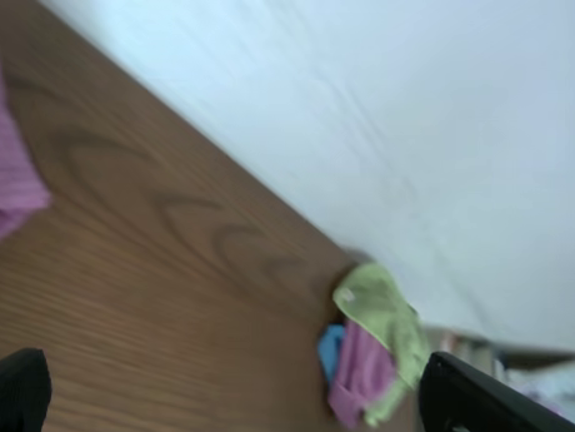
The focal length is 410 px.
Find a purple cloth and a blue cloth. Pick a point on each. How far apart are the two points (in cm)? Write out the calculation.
Purple cloth: at (368, 370), depth ≈ 67.1 cm
Blue cloth: at (329, 346), depth ≈ 65.4 cm
Difference in the image plane ≈ 8.2 cm
Depth difference = 67.1 - 65.4 = 1.7 cm
Total distance = √(difference in the image plane² + depth difference²) = √(8.2² + 1.7²) = 8.4 cm
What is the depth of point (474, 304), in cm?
100.3
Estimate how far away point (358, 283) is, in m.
0.73
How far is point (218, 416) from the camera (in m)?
0.45
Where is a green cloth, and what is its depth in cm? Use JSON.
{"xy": [368, 298], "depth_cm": 71.0}
